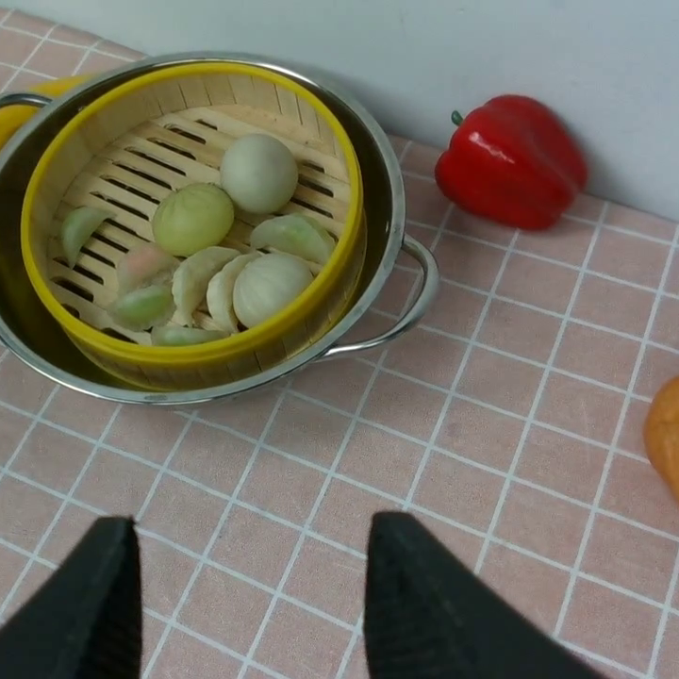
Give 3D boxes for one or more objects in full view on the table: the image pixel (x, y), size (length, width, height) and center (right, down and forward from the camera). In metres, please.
1. red bell pepper: [510, 161]; [0.087, 0.063, 0.072]; [0.113, -0.110, 0.593] m

